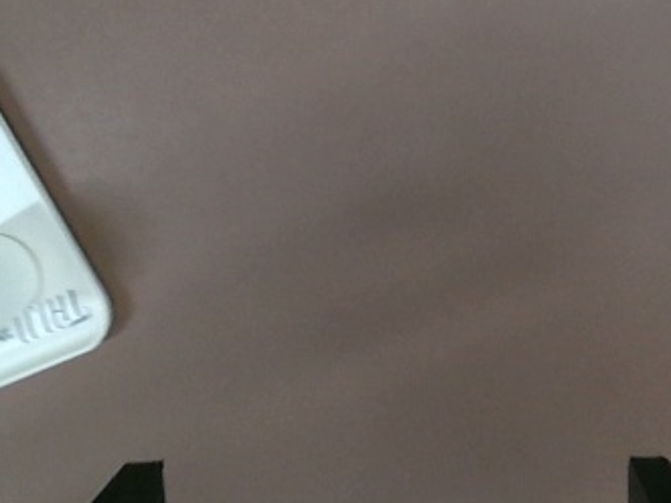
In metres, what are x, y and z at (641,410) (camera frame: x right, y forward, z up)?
(0.198, 0.494, -0.104)

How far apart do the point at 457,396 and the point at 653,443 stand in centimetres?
13.2

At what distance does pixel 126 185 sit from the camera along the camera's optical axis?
538mm

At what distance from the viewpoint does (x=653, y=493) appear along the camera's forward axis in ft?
0.422

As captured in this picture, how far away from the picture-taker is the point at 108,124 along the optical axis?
0.525 metres

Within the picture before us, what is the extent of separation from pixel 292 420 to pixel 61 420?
0.179m

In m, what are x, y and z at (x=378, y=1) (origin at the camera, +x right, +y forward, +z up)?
(0.025, 0.450, 0.147)

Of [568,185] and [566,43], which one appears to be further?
[568,185]

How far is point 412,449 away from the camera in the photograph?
0.550m

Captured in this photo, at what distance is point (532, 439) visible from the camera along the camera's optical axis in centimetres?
52.3

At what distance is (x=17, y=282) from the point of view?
22.68 inches

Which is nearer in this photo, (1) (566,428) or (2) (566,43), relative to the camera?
(2) (566,43)

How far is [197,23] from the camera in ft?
1.591

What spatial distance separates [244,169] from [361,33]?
0.117m

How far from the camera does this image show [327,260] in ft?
1.697

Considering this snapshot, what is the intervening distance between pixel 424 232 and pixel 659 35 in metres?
0.184

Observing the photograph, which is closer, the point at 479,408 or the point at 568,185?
the point at 568,185

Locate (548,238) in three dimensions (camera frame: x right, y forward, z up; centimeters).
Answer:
(13.1, 47.2, 0.8)

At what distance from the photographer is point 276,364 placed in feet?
1.818

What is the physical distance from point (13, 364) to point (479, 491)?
34.6 cm

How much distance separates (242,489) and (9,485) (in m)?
0.190

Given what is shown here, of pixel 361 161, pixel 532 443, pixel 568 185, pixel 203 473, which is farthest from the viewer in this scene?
pixel 203 473

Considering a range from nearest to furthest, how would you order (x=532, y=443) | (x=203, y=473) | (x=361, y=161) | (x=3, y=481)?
(x=361, y=161) → (x=532, y=443) → (x=203, y=473) → (x=3, y=481)
